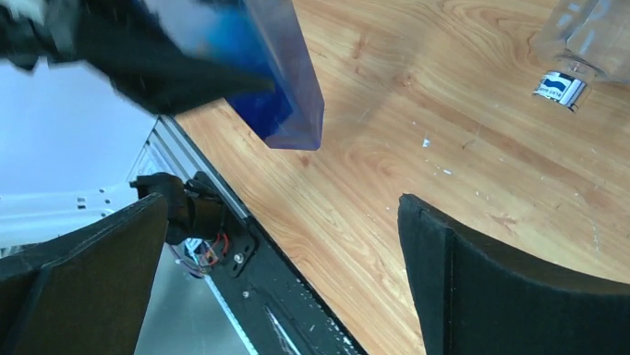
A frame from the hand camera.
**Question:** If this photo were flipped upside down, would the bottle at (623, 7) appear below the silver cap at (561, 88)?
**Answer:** yes

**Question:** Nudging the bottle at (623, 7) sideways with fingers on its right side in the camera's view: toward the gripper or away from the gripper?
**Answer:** toward the gripper

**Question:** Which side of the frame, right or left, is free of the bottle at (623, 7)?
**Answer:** left

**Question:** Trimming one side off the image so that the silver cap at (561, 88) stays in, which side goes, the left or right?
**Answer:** left

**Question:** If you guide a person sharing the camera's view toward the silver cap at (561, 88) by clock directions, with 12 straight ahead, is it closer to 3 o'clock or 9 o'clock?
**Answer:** 3 o'clock

